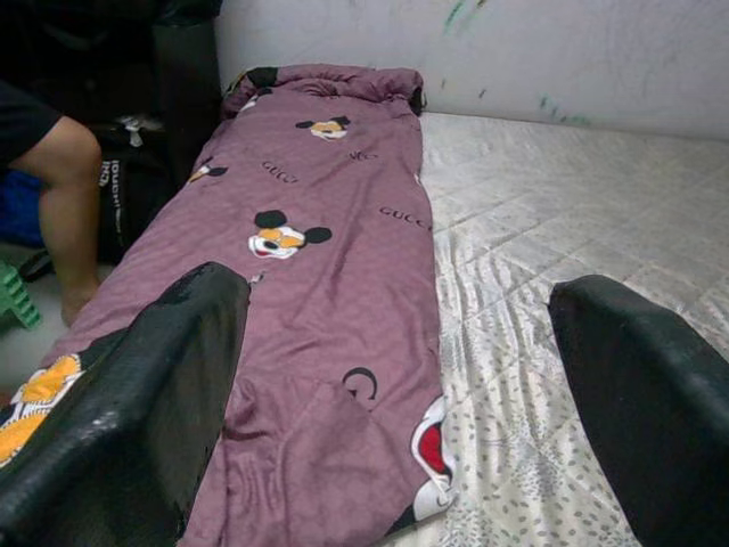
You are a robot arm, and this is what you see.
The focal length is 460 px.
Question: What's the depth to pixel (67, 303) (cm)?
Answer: Pixel (67, 303) sits about 106.9 cm away.

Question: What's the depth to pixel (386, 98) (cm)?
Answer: Pixel (386, 98) sits about 125.9 cm away.

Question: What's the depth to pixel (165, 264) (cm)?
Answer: Pixel (165, 264) sits about 68.3 cm away.

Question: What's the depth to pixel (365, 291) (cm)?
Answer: Pixel (365, 291) sits about 64.6 cm away.

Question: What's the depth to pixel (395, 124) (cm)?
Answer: Pixel (395, 124) sits about 117.2 cm away.

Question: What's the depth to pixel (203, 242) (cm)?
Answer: Pixel (203, 242) sits about 73.5 cm away.

